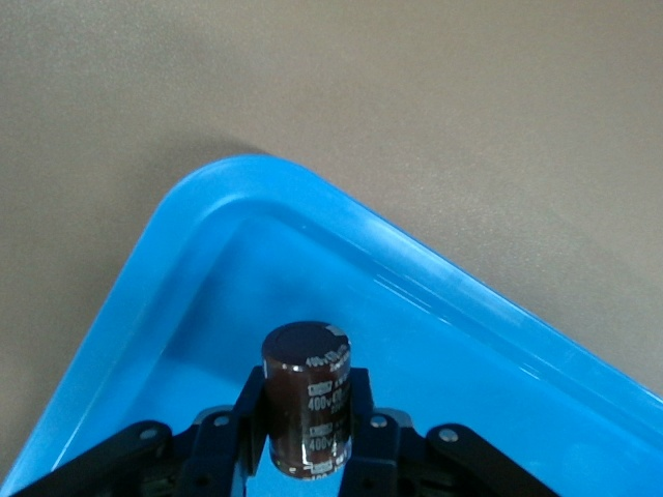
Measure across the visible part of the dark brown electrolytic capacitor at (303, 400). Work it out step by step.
Real span ≈ 2.7 cm
Edges: (267, 400), (349, 400)
Span in pixels = 349 - 267 = 82 px
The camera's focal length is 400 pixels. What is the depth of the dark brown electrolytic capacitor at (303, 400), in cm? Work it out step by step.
Depth = focal length * real span / span in pixels = 400 * 2.7 / 82 = 13.2 cm
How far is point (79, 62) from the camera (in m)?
0.141
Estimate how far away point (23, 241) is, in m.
0.153
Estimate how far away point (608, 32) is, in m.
0.158
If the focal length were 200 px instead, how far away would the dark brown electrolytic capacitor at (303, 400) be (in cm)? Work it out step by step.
Depth = focal length * real span / span in pixels = 200 * 2.7 / 82 = 6.6 cm
